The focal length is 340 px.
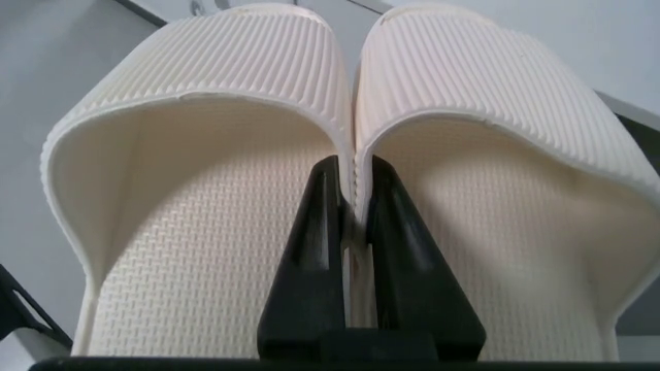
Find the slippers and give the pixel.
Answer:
(206, 206)

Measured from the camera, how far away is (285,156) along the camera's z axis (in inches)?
5.24
